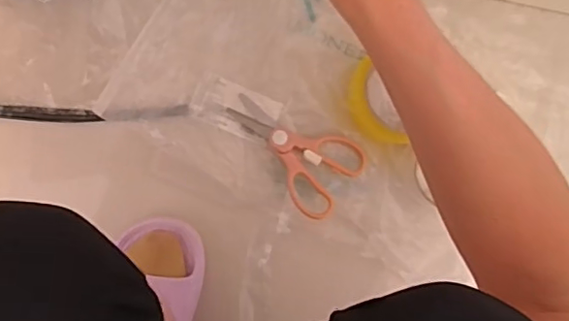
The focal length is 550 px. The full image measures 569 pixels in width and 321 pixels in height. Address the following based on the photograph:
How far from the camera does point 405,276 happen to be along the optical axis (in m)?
0.559

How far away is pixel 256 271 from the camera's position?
569 mm

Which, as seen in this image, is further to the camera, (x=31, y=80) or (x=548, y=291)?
(x=31, y=80)

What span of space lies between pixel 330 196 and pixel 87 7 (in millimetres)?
296

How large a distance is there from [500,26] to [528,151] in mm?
315

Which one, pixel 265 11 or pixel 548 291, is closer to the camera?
pixel 548 291

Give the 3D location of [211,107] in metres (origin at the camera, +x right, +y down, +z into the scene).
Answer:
(-0.074, -0.054, 0.559)

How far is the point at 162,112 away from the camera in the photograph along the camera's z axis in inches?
21.09

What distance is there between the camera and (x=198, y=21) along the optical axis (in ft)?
1.819

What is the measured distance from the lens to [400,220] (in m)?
0.554

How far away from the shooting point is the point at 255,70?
56.1cm

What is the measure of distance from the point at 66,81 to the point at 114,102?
73 mm

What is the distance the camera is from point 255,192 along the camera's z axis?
0.555m

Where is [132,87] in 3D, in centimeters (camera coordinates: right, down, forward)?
(-14.4, -6.9, 51.9)

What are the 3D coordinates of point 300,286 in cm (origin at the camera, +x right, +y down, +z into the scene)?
(1.6, 13.1, 57.0)

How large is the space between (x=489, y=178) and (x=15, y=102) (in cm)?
46.1

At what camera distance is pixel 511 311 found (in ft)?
0.856

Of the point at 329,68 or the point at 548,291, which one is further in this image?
the point at 329,68

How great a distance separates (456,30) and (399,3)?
1.048 ft

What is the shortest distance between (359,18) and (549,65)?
0.371 meters

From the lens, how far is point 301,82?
1.836 feet
